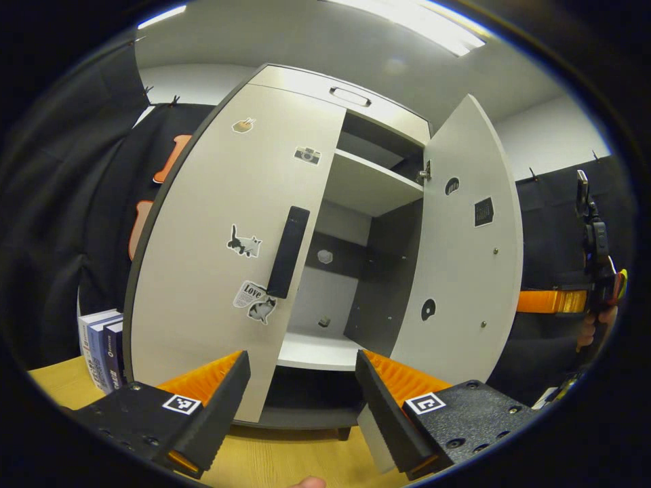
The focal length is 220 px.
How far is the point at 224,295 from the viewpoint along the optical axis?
0.29 meters

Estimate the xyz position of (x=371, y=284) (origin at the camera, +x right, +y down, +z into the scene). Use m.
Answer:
(0.134, 0.131, 0.608)

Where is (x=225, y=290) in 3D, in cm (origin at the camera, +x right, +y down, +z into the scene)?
(-15.0, 8.0, 29.6)

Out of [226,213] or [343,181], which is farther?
[343,181]

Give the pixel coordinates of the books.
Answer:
(99, 345)

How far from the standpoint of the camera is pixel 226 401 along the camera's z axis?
0.255ft

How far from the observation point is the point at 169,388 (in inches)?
2.54

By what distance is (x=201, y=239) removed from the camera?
291 millimetres

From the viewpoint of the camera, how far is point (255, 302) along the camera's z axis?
1.018ft

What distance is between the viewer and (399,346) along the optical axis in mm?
402

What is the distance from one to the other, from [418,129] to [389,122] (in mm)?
102

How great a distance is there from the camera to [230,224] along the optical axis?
1.014 ft

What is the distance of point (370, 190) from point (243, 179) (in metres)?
0.32

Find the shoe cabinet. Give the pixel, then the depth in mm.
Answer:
(346, 101), 435 mm

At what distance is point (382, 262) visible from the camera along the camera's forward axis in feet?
1.93

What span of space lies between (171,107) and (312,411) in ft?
5.10

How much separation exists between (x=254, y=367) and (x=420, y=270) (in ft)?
1.25

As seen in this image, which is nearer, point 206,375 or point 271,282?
point 206,375

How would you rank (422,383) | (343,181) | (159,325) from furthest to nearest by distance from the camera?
1. (343,181)
2. (159,325)
3. (422,383)
